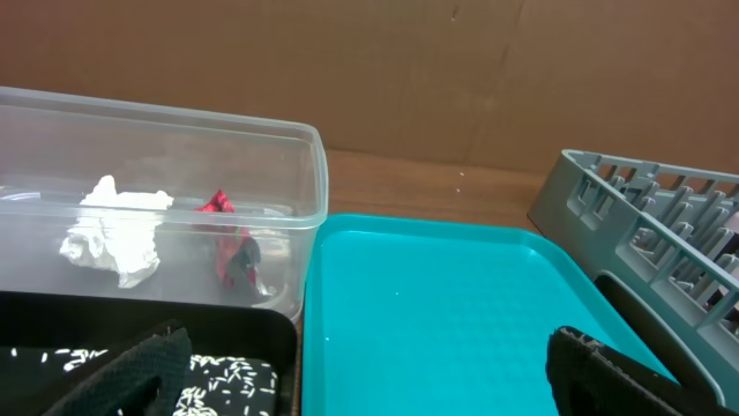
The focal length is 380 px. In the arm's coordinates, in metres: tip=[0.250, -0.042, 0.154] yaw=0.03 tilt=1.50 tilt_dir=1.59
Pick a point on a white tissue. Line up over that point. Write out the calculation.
White tissue: at (109, 243)
Where the gripper would land: below the image
Offset right in the image ≈ -0.152 m
Offset up in the image ≈ 0.129 m
Image right, in the arm's axes = (cos(yaw), sin(yaw)) = (cos(0.03), sin(0.03)) = (1.000, 0.030)
Image up, in the arm's axes = (-sin(yaw), cos(yaw)) = (-0.030, 1.000)
Move = offset right × image right + offset up × image up = -0.152 × (1.000, 0.030) + 0.129 × (-0.030, 1.000) = (-0.156, 0.124) m
Goal = tip + move = (0.250, -0.042) + (-0.156, 0.124) = (0.094, 0.082) m
Distance to move = √((-0.156)² + 0.124²) = 0.199 m
Already lined up (within 0.02 m)? 0.199 ≥ 0.02, so no
